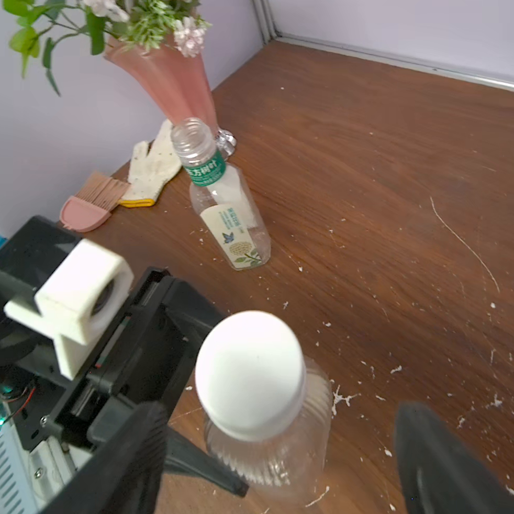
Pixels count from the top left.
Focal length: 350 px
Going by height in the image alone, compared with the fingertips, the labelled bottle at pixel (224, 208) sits higher.
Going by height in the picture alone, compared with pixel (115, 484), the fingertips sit higher.
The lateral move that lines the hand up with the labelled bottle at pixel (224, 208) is 47 mm to the left.
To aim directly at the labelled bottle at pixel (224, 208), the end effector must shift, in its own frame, down.
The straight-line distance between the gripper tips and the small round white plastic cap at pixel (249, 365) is 28 mm.
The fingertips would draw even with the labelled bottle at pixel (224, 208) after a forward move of 292 mm.
